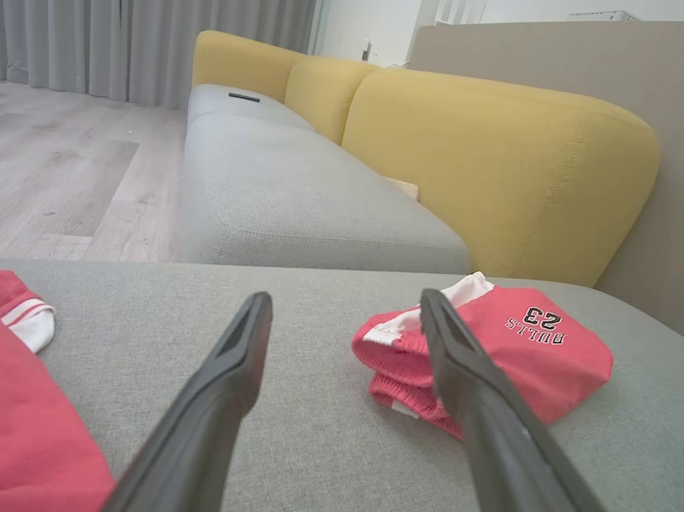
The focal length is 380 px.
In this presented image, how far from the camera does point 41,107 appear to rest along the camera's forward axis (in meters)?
2.297

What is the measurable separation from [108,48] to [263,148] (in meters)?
2.828

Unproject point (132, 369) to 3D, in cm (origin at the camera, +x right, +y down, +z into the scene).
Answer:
(-14.1, 7.6, 24.9)

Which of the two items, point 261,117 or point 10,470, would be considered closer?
point 10,470

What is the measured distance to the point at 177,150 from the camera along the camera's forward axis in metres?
2.140

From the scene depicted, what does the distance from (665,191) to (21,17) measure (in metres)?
3.890

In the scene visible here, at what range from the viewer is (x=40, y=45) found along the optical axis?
2755mm

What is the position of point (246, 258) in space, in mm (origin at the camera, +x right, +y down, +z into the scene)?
(-153, 4, 603)

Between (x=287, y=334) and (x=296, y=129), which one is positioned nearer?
(x=287, y=334)

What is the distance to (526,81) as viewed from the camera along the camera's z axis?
1163mm

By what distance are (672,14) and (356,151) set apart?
3.374ft

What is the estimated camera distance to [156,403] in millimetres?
229

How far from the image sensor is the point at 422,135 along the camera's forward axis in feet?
3.605

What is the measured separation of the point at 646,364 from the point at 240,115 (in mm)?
1417

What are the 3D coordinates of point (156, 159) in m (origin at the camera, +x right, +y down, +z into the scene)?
(-0.928, -0.482, 1.890)

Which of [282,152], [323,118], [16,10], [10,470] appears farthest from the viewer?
[16,10]

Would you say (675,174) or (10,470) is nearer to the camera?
(10,470)

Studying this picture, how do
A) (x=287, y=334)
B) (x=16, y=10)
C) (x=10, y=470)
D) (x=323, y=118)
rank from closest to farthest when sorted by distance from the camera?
(x=10, y=470) → (x=287, y=334) → (x=323, y=118) → (x=16, y=10)

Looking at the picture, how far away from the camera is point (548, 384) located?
27.4 cm

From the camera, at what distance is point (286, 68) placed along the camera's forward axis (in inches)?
102.37

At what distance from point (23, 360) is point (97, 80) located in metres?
3.591

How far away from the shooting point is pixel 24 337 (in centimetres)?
24.3

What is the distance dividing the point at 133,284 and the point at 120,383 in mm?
127
